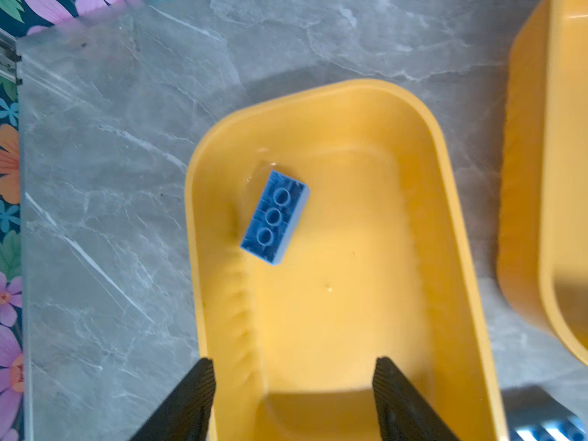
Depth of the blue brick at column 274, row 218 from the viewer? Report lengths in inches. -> About 8.1in from the camera.
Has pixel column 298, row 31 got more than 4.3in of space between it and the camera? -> yes
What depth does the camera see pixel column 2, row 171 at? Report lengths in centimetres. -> Approximately 33.5cm.
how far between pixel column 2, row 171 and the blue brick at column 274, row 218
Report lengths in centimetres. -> The distance is about 38.5cm.
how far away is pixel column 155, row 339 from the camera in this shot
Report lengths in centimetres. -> Somewhere near 23.9cm.
